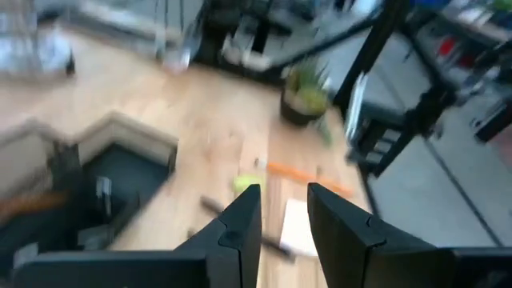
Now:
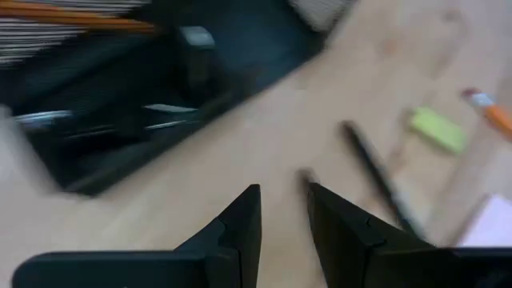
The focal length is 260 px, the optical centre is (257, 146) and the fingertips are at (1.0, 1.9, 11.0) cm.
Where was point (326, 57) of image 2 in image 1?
[176, 174]
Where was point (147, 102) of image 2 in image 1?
[77, 231]
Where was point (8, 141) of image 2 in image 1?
out of view
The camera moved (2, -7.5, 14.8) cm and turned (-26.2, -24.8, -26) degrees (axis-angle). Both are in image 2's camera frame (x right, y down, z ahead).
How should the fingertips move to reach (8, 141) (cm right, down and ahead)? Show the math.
Match in image 1: out of view, so can't triangulate
Depth ≈ 15.8 cm
Right of the camera ≈ -15.4 cm
Down from the camera ≈ -0.3 cm
Offset = (right, down, depth) - fingertips = (-15.4, -0.3, 15.8) - (1.0, 1.9, 11.0) = (-16.4, -2.2, 4.8) cm
Is that point where the fingertips would close? no
